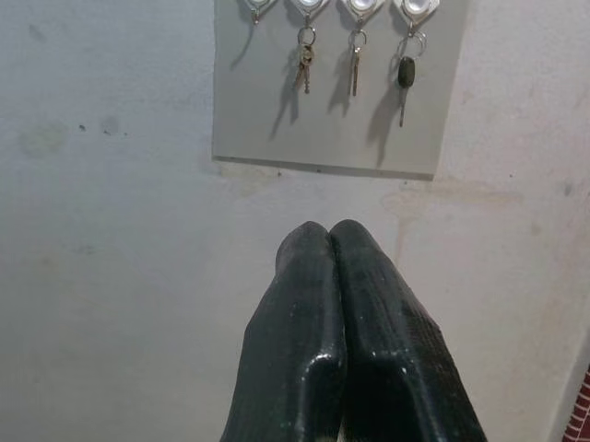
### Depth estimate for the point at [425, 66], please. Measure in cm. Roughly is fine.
44 cm.

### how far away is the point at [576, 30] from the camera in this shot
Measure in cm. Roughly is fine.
42 cm.

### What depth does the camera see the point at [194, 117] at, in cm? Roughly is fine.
49 cm.

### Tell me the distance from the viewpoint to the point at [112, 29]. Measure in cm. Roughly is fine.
46 cm.

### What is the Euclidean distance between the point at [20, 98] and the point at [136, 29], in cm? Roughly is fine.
19 cm.

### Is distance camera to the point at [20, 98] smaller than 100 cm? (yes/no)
Yes.

